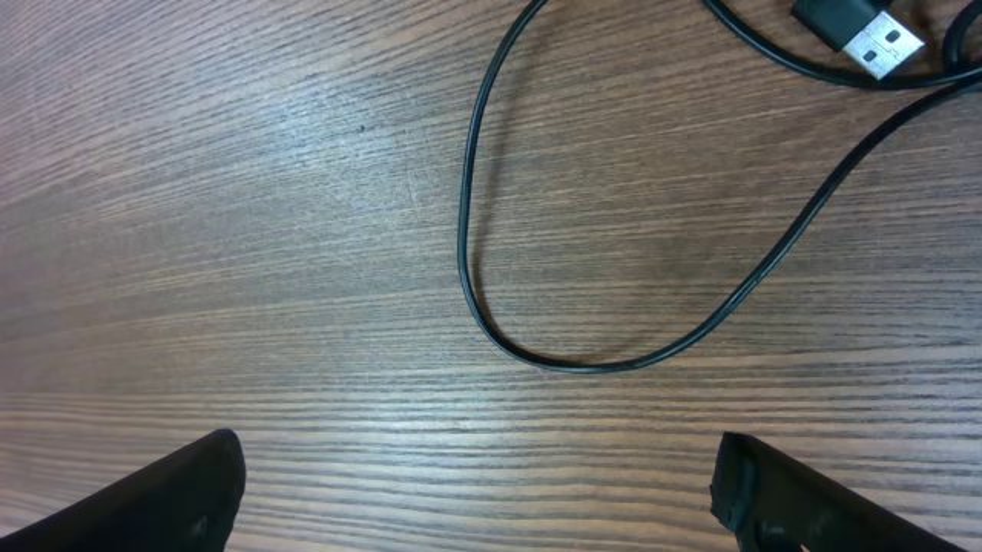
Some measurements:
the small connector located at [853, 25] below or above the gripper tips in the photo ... above
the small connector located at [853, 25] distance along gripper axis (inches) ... 2.6
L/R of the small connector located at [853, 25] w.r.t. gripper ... right
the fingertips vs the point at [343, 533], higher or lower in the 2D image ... higher
